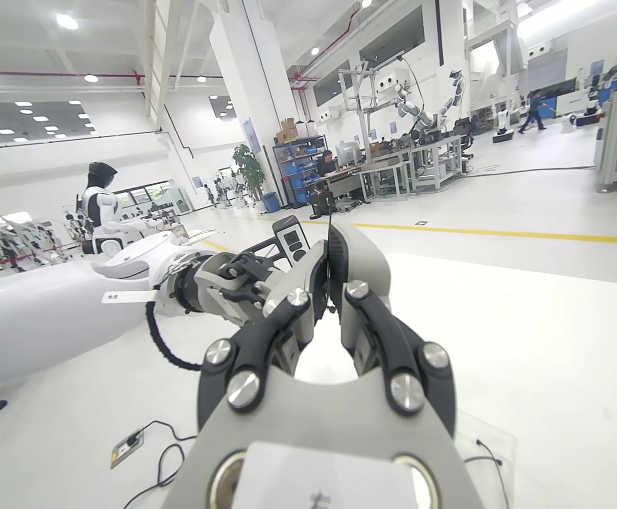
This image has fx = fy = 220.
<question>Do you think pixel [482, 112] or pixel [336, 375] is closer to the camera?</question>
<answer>Pixel [336, 375]</answer>
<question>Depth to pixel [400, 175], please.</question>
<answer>13.6 ft</answer>
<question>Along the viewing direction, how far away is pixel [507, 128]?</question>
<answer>18.0 ft</answer>
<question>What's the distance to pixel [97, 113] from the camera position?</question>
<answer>18.5 ft</answer>
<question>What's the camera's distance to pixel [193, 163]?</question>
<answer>21.5 ft</answer>
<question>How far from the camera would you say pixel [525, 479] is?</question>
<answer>0.7 ft</answer>
